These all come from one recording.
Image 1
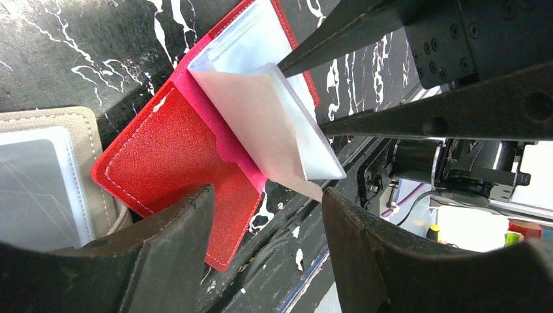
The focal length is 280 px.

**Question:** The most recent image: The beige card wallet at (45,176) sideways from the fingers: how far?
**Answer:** Left: 8.7 cm.

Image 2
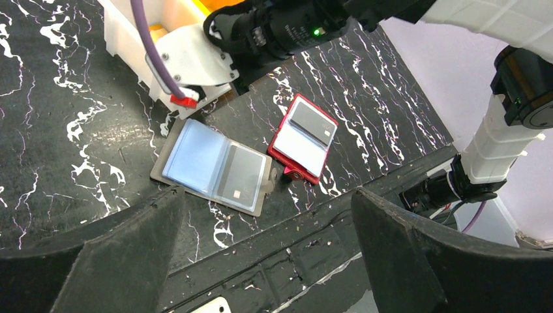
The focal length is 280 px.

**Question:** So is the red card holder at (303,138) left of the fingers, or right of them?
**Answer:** Right.

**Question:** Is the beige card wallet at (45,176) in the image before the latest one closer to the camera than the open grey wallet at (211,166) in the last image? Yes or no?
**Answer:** Yes.

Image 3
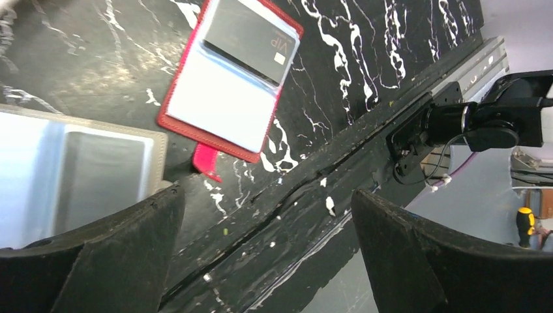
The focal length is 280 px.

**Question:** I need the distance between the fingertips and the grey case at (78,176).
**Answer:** 15.5 cm.

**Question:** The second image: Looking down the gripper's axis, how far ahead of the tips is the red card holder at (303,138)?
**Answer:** 26.7 cm.

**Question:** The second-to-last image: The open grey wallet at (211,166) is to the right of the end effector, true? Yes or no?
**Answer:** No.

